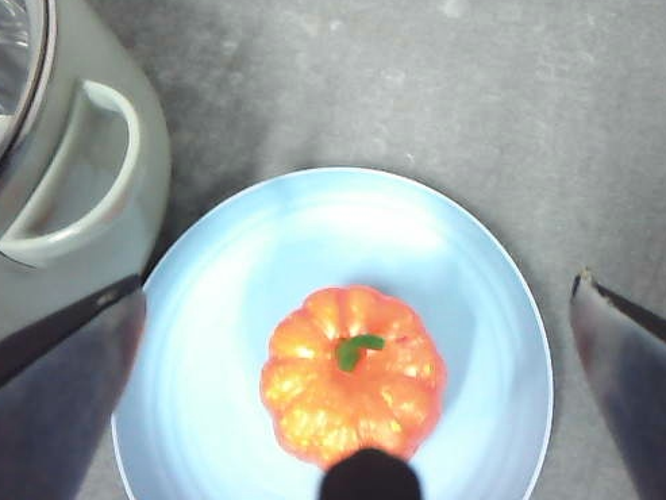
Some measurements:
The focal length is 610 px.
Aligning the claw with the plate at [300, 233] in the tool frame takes 3.1cm left and 7.4cm down.
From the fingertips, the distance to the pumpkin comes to 12.2cm.
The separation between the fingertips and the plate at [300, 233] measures 19.2cm.
